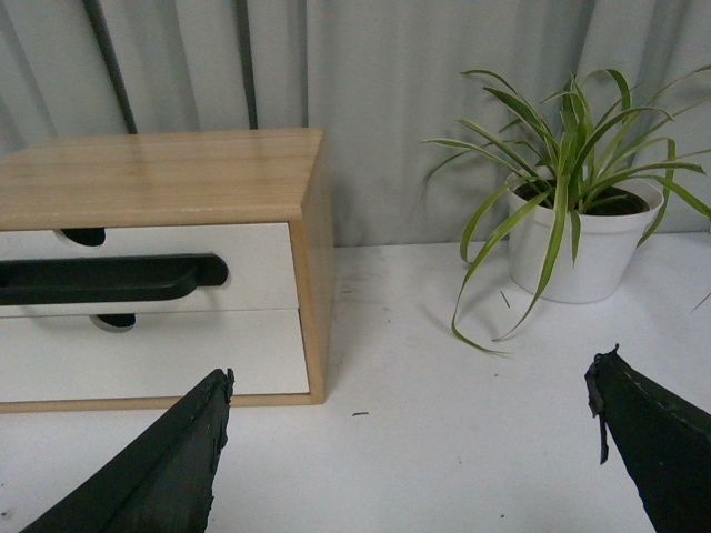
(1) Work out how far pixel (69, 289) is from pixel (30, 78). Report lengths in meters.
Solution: Just about 0.400 meters.
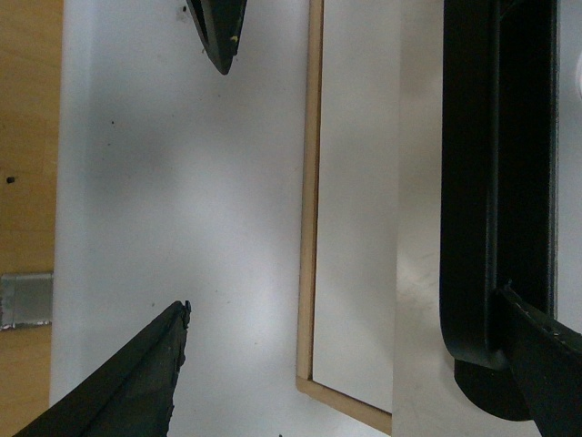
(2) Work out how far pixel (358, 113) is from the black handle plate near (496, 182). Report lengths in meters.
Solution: Just about 0.178 meters.
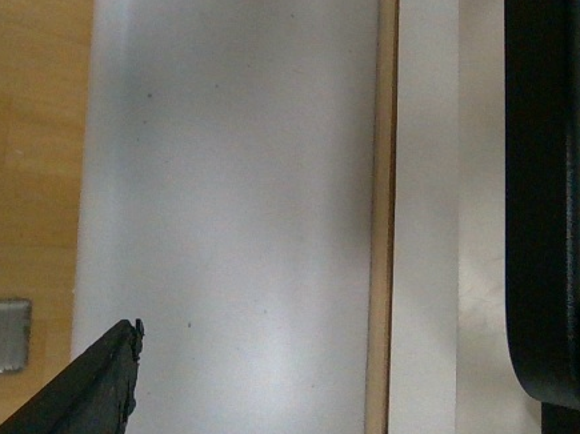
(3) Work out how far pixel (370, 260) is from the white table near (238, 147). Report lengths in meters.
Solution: Just about 0.102 meters.
